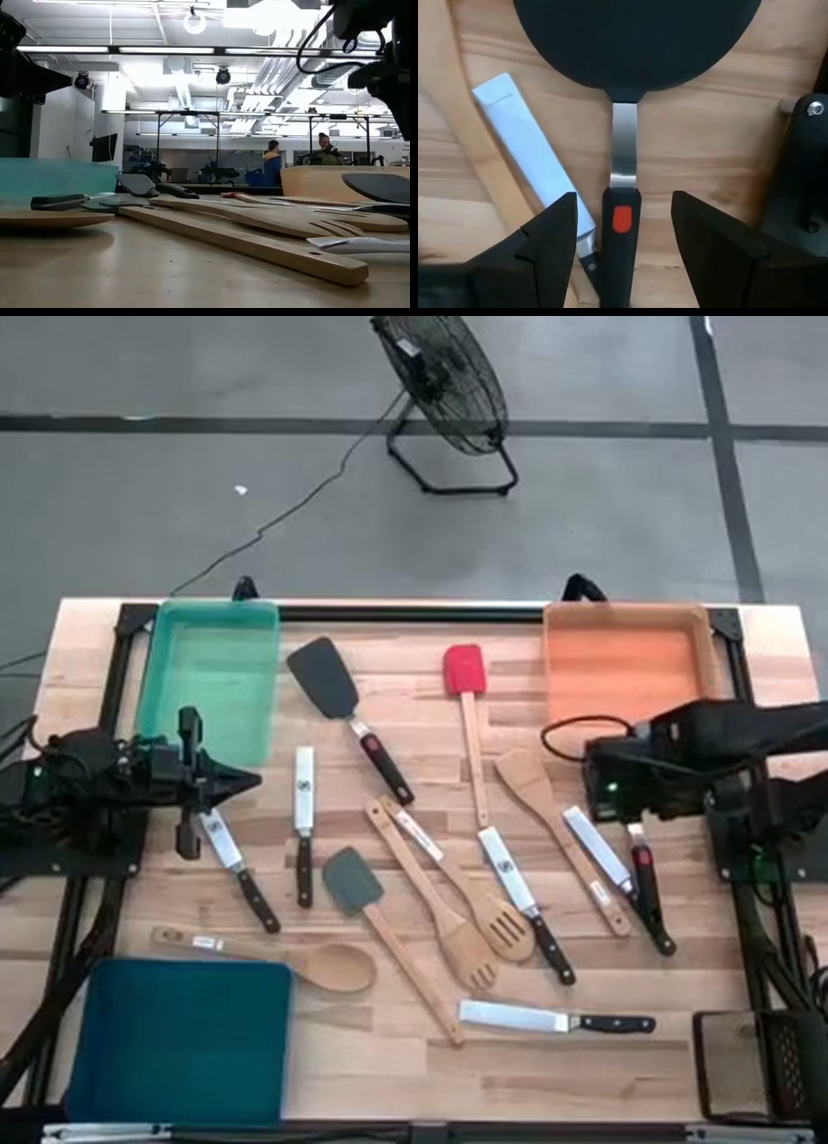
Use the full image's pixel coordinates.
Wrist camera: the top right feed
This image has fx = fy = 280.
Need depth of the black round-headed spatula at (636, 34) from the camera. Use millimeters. 167 millimeters
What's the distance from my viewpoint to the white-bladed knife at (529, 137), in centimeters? 18.8 centimeters
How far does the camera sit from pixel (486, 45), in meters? 0.172 meters
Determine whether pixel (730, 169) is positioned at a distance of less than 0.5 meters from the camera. Yep
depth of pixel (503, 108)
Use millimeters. 181 millimeters
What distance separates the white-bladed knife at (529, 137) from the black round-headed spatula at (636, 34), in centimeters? 9.7 centimeters
